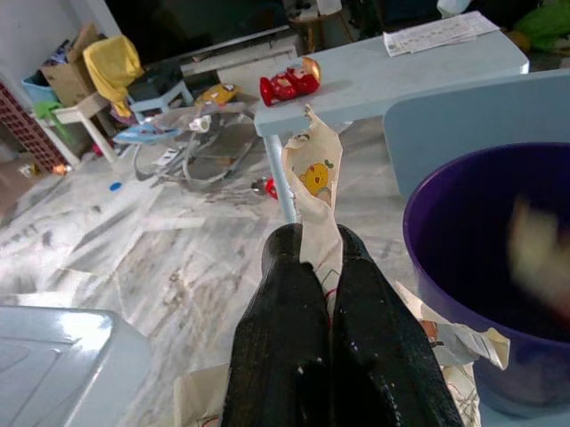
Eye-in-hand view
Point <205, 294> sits 1.22 m from the camera.
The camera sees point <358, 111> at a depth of 0.95 m.
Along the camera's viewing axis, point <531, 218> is 0.49 m out.
